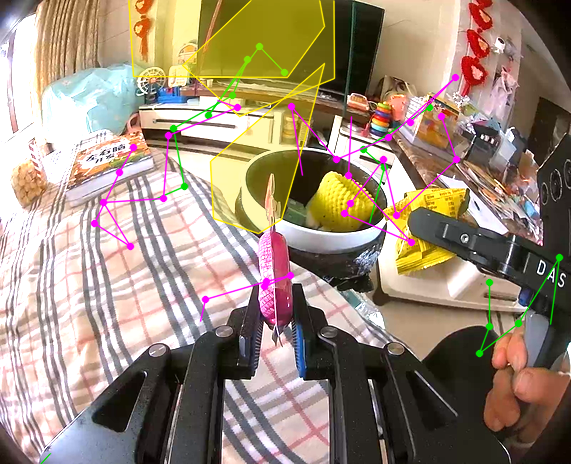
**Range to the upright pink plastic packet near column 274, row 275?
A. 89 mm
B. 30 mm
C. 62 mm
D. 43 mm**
A.

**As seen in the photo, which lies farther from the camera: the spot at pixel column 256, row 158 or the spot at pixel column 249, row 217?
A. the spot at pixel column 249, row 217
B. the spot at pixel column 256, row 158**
B.

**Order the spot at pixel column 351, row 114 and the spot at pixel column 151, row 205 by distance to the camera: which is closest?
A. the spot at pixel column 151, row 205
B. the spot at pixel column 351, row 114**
A.

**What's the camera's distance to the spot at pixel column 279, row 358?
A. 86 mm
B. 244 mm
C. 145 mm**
C.

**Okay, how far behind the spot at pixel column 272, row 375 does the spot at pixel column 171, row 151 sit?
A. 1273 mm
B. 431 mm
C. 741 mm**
A.

